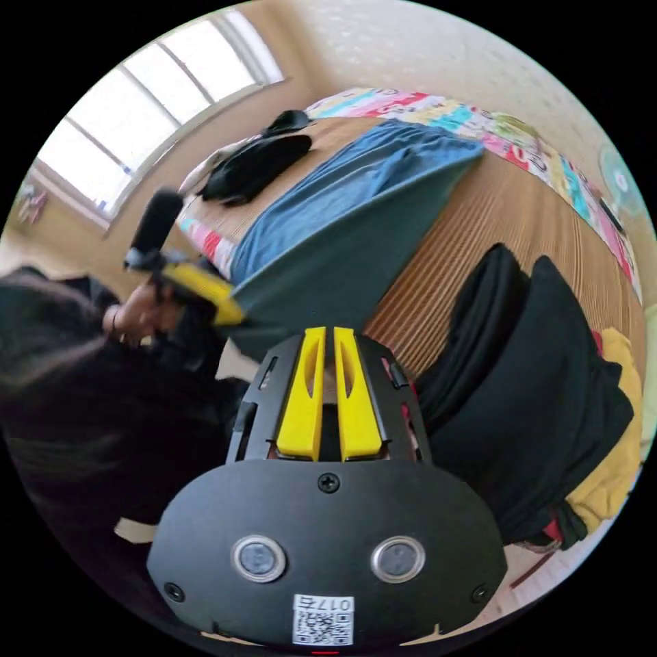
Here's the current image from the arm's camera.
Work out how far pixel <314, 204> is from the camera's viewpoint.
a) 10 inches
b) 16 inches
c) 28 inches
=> b
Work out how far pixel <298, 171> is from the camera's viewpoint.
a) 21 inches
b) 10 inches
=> a
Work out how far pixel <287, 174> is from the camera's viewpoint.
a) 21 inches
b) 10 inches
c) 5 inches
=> a
